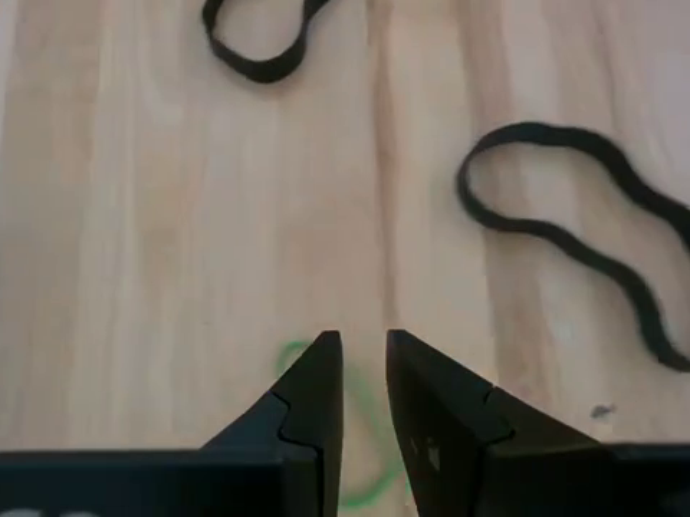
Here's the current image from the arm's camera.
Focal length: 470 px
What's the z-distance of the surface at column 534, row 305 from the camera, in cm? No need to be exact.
The camera is 21 centimeters from the surface at column 534, row 305.
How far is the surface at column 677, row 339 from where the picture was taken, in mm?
Looks like 208 millimeters.
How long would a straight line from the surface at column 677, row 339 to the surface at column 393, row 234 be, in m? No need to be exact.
That's roughly 0.13 meters.
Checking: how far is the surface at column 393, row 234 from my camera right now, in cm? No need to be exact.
Roughly 21 centimeters from the viewpoint.
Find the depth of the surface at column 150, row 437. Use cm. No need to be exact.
19 centimeters or so.
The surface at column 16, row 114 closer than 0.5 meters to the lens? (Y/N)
Y
